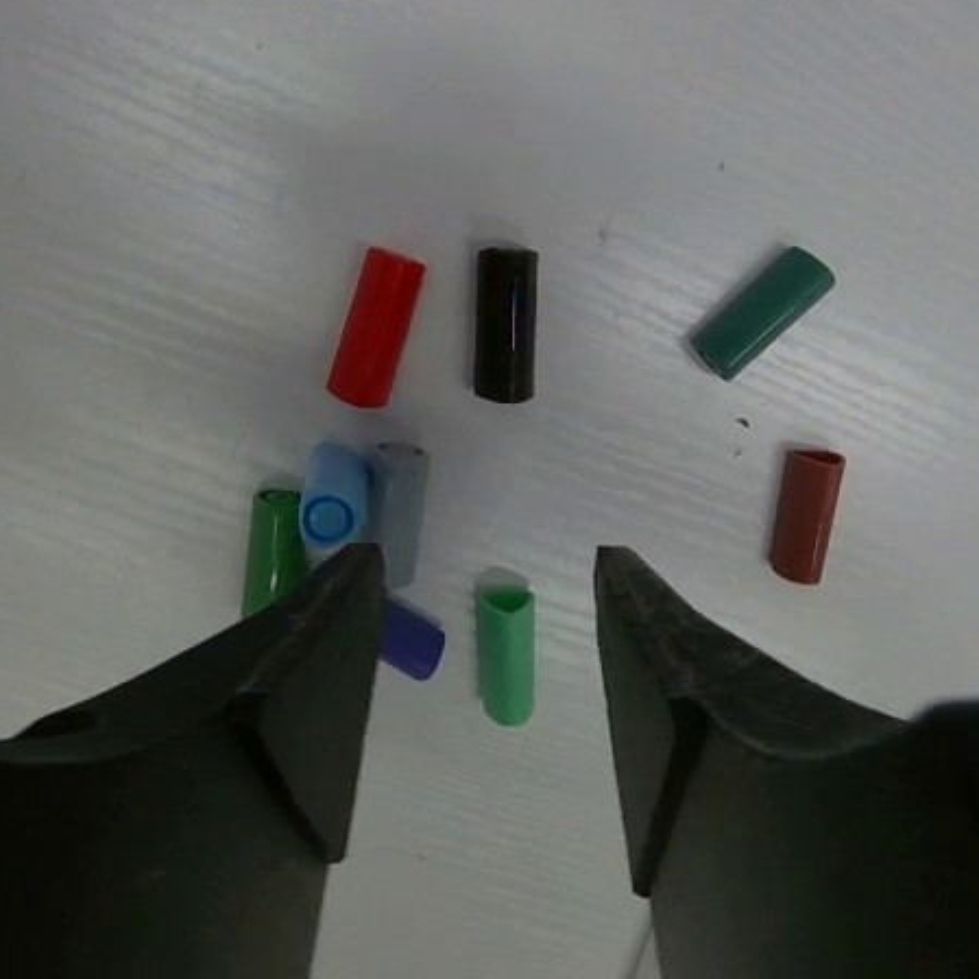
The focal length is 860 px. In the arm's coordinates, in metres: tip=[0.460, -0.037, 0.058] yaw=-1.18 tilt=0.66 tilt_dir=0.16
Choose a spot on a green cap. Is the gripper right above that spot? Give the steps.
Green cap: pixel (502, 607)
Where the gripper would land: (461, 499)
Offset right in the picture ≈ 0.008 m
Offset up in the picture ≈ -0.025 m
Picture right, in the arm's axes = (cos(yaw), sin(yaw)) = (cos(-1.18), sin(-1.18)) = (0.381, -0.925)
Picture up, in the arm's axes = (-sin(yaw), cos(yaw)) = (0.925, 0.381)
Move = offset right × picture right + offset up × picture up = 0.008 × (0.381, -0.925) + (-0.025) × (0.925, 0.381) = (-0.020, -0.017) m
New position = tip + move = (0.460, -0.037) + (-0.020, -0.017) = (0.440, -0.054) m
Length of the move = √((-0.020)² + (-0.017)²) = 0.026 m
Lined up (within 0.02 m)? 0.026 ≥ 0.02, so no
